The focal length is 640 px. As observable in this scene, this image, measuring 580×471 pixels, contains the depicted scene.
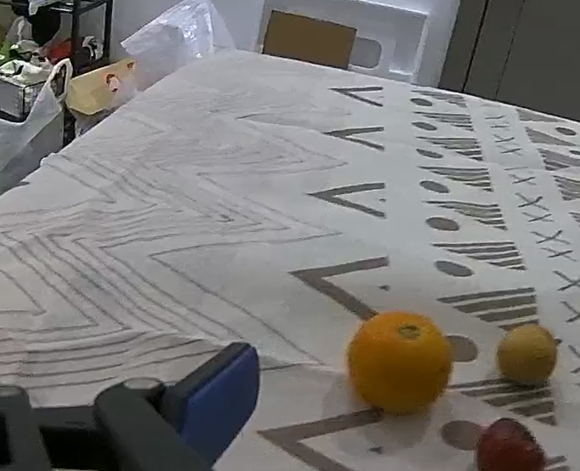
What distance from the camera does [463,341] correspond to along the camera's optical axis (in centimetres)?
26.4

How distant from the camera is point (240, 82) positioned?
19.14 inches

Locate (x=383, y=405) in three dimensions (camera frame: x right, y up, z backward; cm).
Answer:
(3.2, -6.2, -22.3)

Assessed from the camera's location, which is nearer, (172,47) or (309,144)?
(309,144)

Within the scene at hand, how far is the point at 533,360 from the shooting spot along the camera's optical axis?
0.235 m

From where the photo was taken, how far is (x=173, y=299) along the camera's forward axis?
0.263 m

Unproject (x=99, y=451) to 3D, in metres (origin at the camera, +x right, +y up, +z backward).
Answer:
(-0.032, -0.034, -0.095)

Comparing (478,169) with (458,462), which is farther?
(478,169)

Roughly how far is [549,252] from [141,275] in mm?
207

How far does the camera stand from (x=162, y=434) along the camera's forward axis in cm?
8.7

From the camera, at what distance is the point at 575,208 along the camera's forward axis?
37.2 centimetres

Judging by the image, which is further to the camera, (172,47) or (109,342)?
(172,47)

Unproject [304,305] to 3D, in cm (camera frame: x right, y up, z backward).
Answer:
(0.6, -2.9, -26.7)

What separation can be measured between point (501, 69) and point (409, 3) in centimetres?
31.8

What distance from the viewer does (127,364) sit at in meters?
0.230

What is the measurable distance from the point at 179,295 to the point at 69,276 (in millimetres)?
51

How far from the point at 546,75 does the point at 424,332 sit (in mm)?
1629

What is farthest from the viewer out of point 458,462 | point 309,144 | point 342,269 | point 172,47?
point 172,47

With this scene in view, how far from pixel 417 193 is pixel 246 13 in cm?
150.0

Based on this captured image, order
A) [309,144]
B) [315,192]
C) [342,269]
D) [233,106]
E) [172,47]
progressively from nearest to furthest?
[342,269] < [315,192] < [309,144] < [233,106] < [172,47]

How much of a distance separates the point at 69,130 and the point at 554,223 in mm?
1531

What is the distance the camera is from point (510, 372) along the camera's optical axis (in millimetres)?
240

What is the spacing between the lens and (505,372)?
24.2 centimetres
